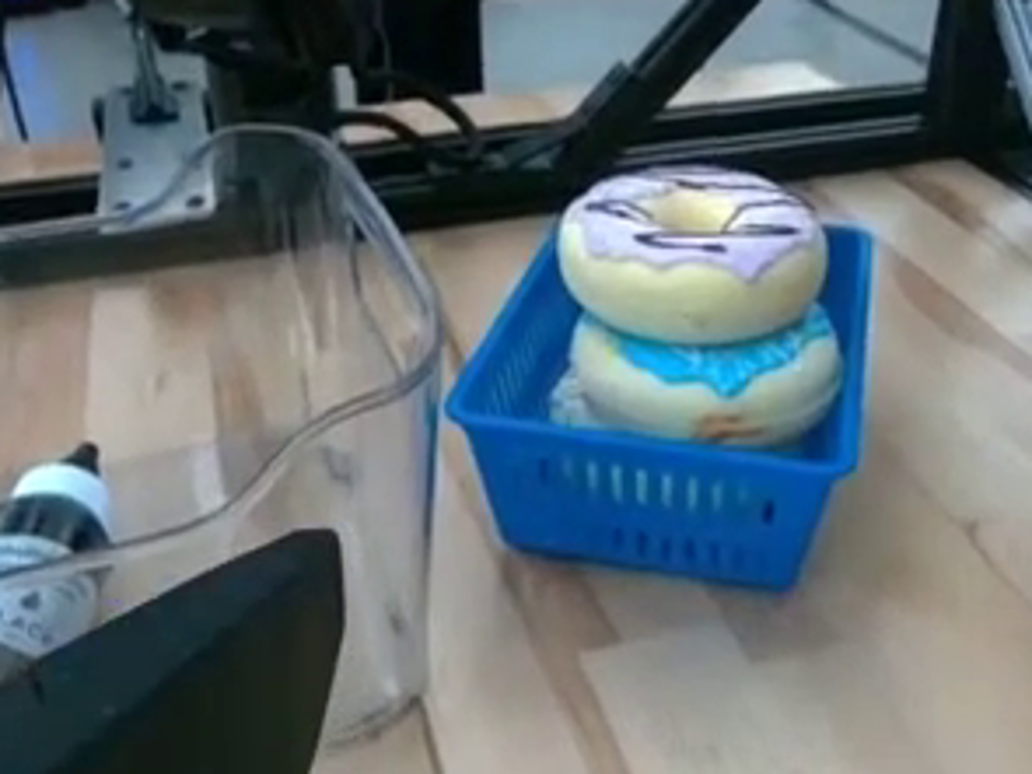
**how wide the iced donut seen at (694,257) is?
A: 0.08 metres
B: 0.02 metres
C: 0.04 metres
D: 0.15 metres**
A

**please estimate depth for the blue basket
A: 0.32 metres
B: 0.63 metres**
A

